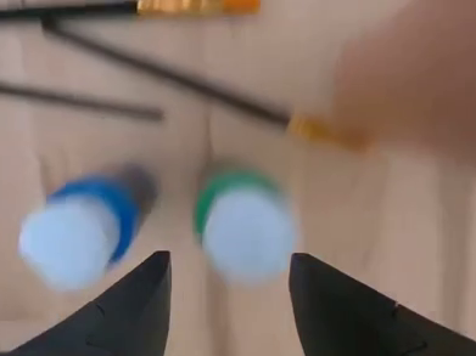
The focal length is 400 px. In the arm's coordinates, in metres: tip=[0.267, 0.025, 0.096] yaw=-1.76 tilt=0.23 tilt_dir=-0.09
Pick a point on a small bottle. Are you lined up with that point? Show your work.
Small bottle: pixel (78, 232)
Going straight down, the gripper lands at: (234, 278)
Gap right in the image ≈ -0.046 m
Gap up in the image ≈ 0.014 m
Image right, in the arm's axes = (cos(yaw), sin(yaw)) = (cos(-1.76), sin(-1.76)) = (-0.188, -0.982)
Image up, in the arm's axes = (-sin(yaw), cos(yaw)) = (0.982, -0.188)
Move = gap right · image right + gap up · image up = -0.046 · (-0.188, -0.982) + 0.014 · (0.982, -0.188) = (0.022, 0.043) m
New position = tip + move = (0.267, 0.025) + (0.022, 0.043) = (0.289, 0.068) m
Length of the move = √(0.022² + 0.043²) = 0.048 m
Lined up (within 0.02 m)? 0.048 ≥ 0.02, so no
